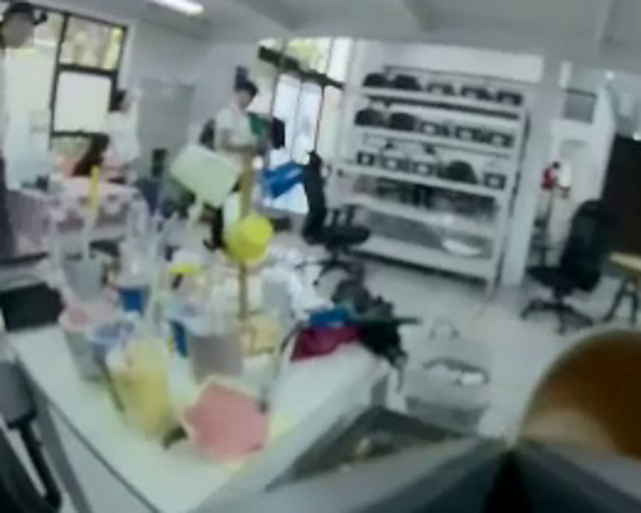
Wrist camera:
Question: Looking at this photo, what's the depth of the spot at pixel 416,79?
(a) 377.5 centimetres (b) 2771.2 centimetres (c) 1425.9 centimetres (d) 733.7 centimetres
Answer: a

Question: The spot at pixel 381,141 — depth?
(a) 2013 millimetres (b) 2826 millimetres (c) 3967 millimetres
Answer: c

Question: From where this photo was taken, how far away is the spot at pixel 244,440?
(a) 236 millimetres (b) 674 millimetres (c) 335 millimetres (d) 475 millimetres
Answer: d

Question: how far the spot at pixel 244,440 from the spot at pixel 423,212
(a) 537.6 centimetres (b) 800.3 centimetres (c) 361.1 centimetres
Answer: c

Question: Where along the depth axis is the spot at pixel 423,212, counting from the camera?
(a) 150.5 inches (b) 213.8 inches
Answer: a

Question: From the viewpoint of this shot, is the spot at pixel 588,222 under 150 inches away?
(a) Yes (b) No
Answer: a

